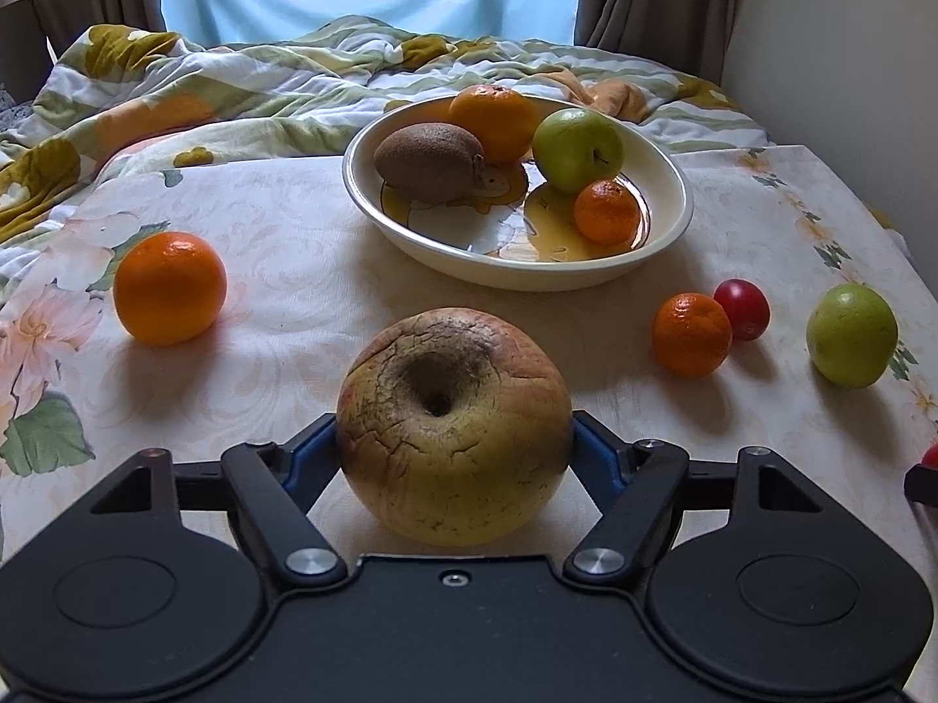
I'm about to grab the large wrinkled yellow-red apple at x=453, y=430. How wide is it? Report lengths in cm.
6.1 cm
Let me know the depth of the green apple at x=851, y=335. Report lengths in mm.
172 mm
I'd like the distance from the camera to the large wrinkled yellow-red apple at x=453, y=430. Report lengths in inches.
4.5 in
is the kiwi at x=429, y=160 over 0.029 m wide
yes
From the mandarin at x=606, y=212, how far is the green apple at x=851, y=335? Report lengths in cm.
14.0 cm
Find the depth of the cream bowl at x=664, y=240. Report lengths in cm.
21.1 cm
